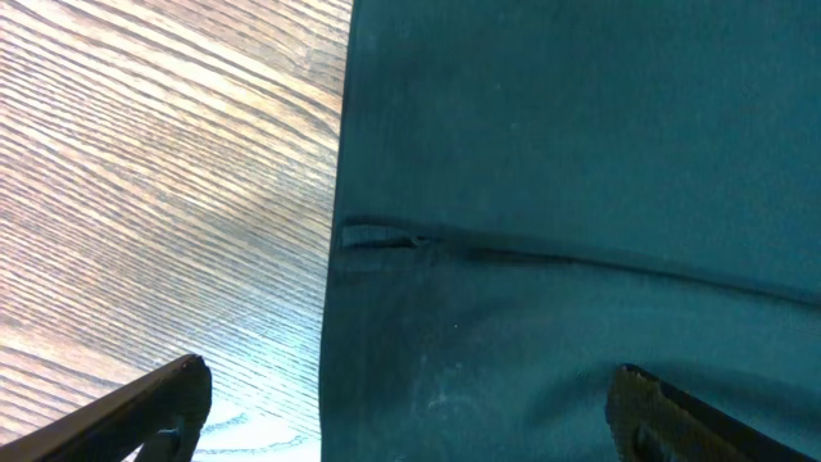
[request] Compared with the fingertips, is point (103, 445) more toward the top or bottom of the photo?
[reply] bottom
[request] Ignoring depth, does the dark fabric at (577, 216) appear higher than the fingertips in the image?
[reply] yes
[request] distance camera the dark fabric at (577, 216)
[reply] 19.2 centimeters
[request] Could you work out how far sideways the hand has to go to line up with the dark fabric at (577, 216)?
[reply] right by 7.7 centimeters
